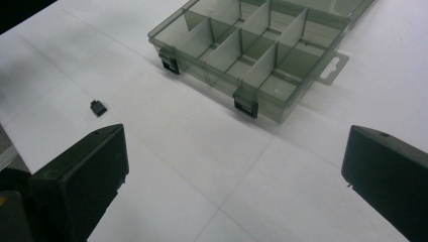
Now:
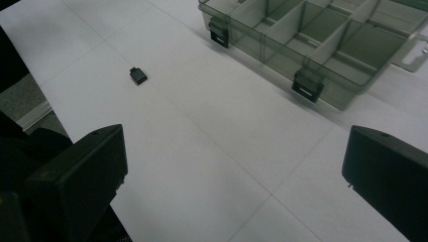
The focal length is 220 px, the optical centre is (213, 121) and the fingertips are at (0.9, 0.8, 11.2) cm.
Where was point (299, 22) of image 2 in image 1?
[240, 46]
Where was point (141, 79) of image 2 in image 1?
[101, 111]
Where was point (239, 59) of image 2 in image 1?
[190, 84]
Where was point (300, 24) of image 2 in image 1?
[241, 48]
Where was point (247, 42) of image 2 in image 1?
[194, 69]
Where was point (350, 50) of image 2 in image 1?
[286, 67]
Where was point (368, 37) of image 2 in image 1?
[298, 56]
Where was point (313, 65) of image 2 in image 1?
[245, 86]
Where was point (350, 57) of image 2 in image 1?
[286, 74]
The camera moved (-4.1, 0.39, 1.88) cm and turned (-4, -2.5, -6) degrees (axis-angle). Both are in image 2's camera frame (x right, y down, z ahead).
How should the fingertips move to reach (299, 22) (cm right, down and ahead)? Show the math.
In image 1: (240, 46)
Lens distortion: small
Without the rotation = (240, 46) rotated by (4, 2.5, 6) degrees = (259, 32)
Parallax in x = 259 - 299 = -40 px
Pixels from centre = 259 - 213 = 46 px
Depth = (focal length × move right - pixels from centre × move ahead) / parallax = (220 × (-4.1) - 46 × 1.88) / (-40) = (-902 - 86.48) / (-40) = -988.48 / (-40) = 24.7 cm
Right of the camera ≈ 9.8 cm
Down from the camera ≈ -11.2 cm
From the fingertips = (right, down, depth) - fingertips = (9.8, -11.2, 24.7) - (0.9, 0.8, 11.2) = (8.9, -12.0, 13.5) cm
If I closed now, would that point be between the fingertips? no
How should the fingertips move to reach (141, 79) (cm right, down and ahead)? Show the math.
In image 1: (101, 111)
Lens distortion: small
Without the rotation = (101, 111) rotated by (4, 2.5, 6) degrees = (114, 85)
Parallax in x = 114 - 141 = -27 px
Pixels from centre = 114 - 213 = -99 px
Depth = (focal length × move right - pixels from centre × move ahead) / parallax = (220 × (-4.1) - (-99) × 1.88) / (-27) = (-902 - (-186.12)) / (-27) = -715.88 / (-27) = 26.5 cm
Right of the camera = (x - centre x) × depth / focal length = (141 - 213) × 26.5 / 220 = -8.7 cm
Down from the camera = (y - centre y) × depth / focal length = (79 - 121) × 26.5 / 220 = -5.1 cm
From the fingertips = (right, down, depth) - fingertips = (-8.7, -5.1, 26.5) - (0.9, 0.8, 11.2) = (-9.6, -5.9, 15.3) cm
If I closed now, would that point be between the fingertips? no
